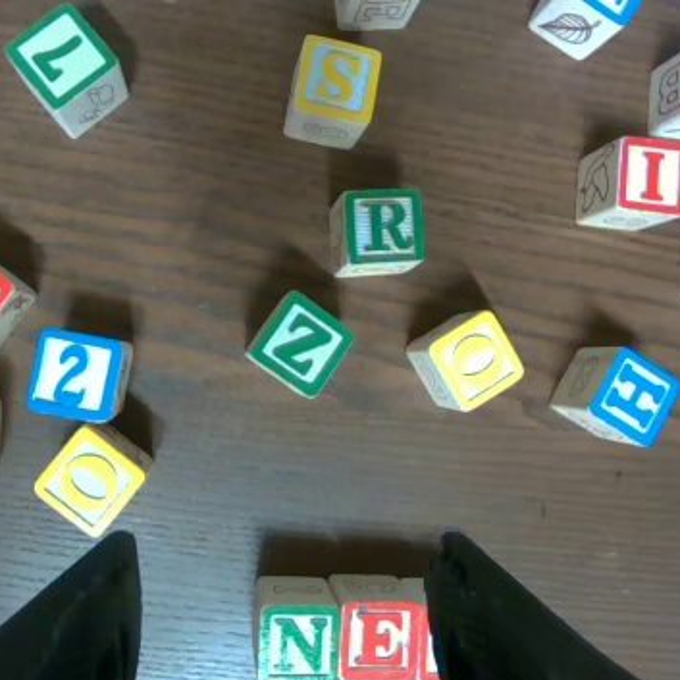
fingers to the yellow-faced cube @ (465, 359) forward along the tool axis (centimeters)	14.1
L/R of the yellow-faced cube @ (465, 359) w.r.t. gripper	right
